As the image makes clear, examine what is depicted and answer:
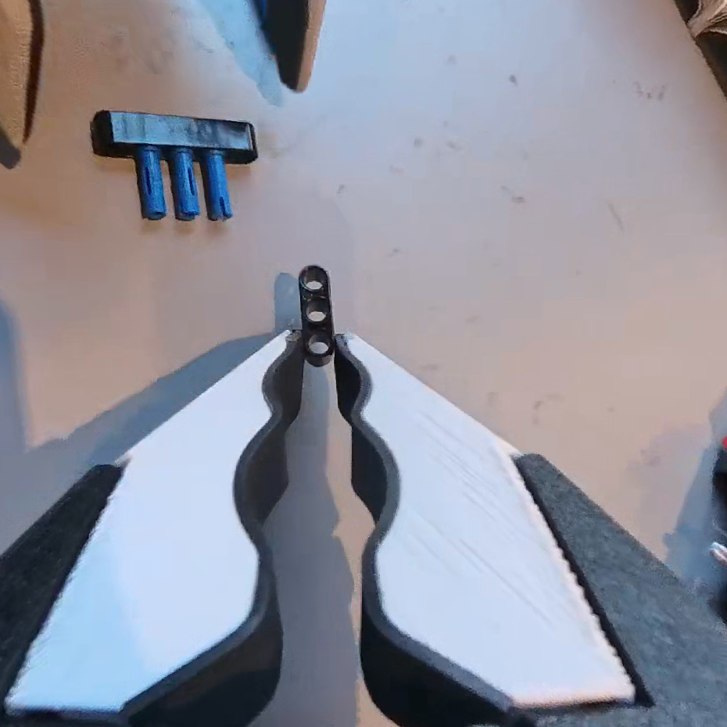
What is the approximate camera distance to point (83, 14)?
0.512 ft

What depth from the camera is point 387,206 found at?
0.19 metres

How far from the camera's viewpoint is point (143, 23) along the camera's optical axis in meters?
0.16

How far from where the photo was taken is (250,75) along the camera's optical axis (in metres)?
0.17

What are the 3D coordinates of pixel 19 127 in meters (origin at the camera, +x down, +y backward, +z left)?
(-0.045, -0.122, 0.068)

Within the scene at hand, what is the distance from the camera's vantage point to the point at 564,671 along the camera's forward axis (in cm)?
6.6

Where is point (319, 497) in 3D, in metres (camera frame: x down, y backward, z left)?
(0.034, -0.156, 0.012)

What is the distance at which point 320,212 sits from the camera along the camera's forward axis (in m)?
0.17

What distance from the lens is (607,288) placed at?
8.65 inches

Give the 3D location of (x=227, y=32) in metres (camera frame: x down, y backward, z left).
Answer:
(-0.088, -0.174, 0.037)

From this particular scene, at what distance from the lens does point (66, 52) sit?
0.15 metres

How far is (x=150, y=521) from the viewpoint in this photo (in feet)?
0.27
